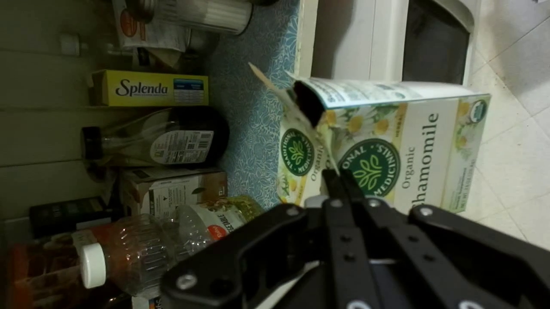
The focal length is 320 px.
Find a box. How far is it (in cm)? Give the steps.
Position in the image: (123, 88)
Opposite edges: (149, 72), (149, 106)
Size in the image = 106 − 72 = 34 px
Real size ≈ 4.7 cm
Depth = focal length × real size / size in the image = 320 × 4.7 / 34 = 44.2 cm
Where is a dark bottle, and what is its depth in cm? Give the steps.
Position in the image: (180, 135)
Opposite edges: (82, 136), (228, 136)
Size in the image = 228 − 82 = 146 px
Real size ≈ 18.5 cm
Depth = focal length × real size / size in the image = 320 × 18.5 / 146 = 40.5 cm
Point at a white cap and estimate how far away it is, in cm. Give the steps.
Position in the image: (92, 258)
Opposite edges: (89, 244), (95, 286)
Size in the image = √((95 − 89)² + (286 − 244)²) = 42 px
Real size ≈ 4.0 cm
Depth = focal length × real size / size in the image = 320 × 4.0 / 42 = 30.5 cm
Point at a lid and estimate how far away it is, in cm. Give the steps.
Position in the image: (90, 136)
Opposite edges: (90, 126), (92, 159)
Size in the image = √((92 − 90)² + (159 − 126)²) = 33 px
Real size ≈ 4.0 cm
Depth = focal length × real size / size in the image = 320 × 4.0 / 33 = 38.8 cm
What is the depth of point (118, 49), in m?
0.455
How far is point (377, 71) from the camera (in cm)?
37.9
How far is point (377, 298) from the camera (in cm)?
7.2
